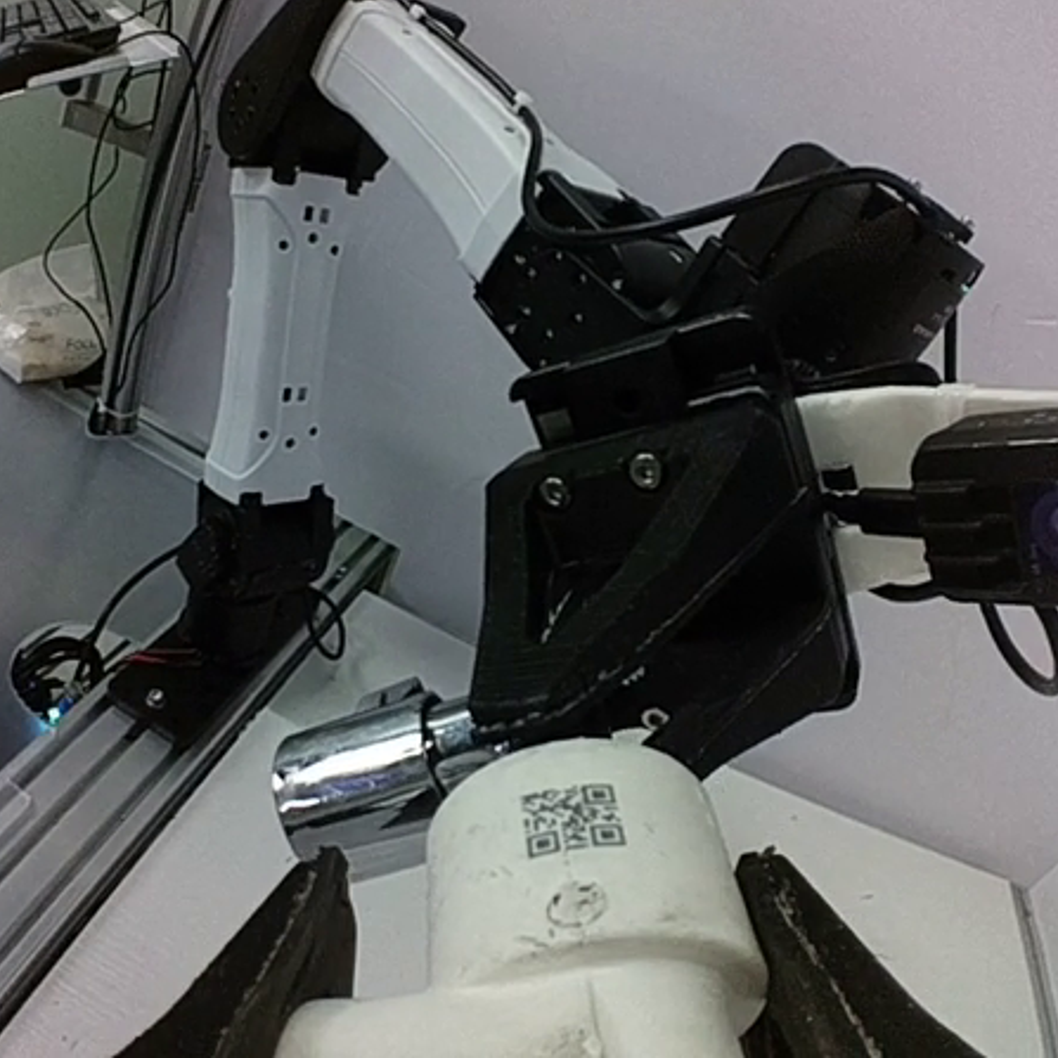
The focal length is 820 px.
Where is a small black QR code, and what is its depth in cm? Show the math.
Pixel: (569, 820)
Edge pixels: (523, 826), (619, 812)
Size in the image = √((619 − 523)² + (826 − 812)²) = 97 px
Physical size ≈ 1.0 cm
Depth = focal length × physical size ÷ size in the image = 820 × 1.0 ÷ 97 = 8.5 cm
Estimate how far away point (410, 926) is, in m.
0.445
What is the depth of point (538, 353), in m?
0.279
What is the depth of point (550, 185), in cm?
28.3
